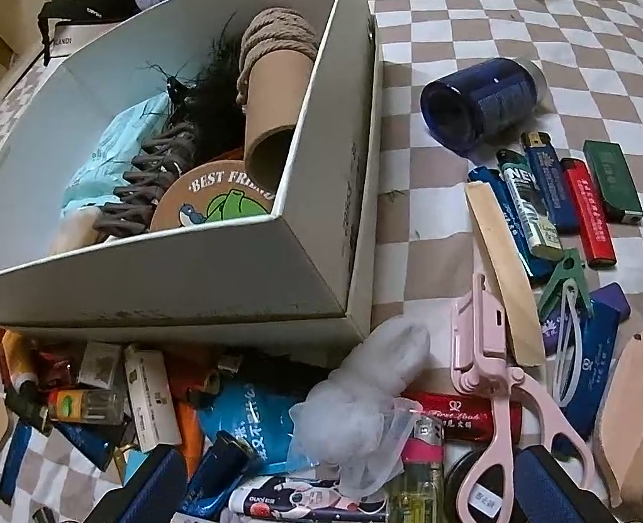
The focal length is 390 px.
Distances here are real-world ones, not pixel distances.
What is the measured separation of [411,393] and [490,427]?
0.144ft

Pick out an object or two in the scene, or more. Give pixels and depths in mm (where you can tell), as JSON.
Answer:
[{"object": "cardboard tube", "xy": [276, 105], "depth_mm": 172}, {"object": "white box", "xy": [322, 275], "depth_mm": 134}, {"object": "white mesh puff", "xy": [370, 400]}, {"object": "blue jar", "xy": [484, 102], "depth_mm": 214}, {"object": "yellow lighter", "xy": [414, 518], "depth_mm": 143}]

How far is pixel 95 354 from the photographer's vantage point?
0.24 meters

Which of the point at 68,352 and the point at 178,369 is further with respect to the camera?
the point at 68,352

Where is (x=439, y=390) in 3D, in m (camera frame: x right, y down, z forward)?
(0.060, 0.065, 0.184)

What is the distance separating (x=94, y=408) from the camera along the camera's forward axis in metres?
0.22

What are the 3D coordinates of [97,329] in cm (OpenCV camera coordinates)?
(-14.1, 3.6, 21.2)

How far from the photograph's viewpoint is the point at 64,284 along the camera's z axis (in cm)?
15.7

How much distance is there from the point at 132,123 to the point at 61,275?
0.24 m

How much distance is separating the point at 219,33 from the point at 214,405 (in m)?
0.31

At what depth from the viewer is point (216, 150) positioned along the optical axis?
24.0 cm

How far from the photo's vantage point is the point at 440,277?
8.31 inches

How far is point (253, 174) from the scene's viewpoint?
17.5 centimetres

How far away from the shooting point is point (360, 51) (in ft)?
0.69

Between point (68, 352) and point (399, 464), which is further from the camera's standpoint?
point (68, 352)

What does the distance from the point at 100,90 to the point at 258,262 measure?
37.7 cm

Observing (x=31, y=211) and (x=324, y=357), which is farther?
(x=31, y=211)

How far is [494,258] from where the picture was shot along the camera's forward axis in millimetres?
179
